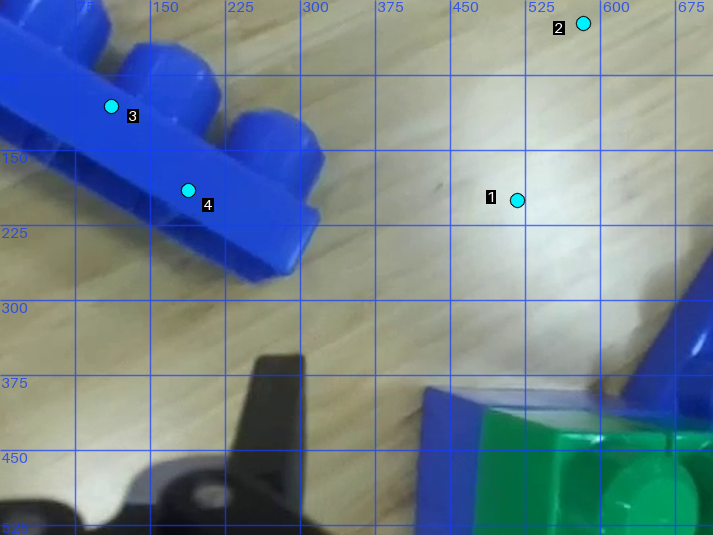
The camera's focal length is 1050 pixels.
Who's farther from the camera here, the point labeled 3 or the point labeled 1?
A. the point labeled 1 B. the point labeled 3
A.
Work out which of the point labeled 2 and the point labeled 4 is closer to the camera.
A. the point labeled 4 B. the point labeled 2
A.
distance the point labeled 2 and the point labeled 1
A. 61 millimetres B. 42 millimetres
A.
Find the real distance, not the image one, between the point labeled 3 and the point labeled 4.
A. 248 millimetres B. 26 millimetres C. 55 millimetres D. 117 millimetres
B.
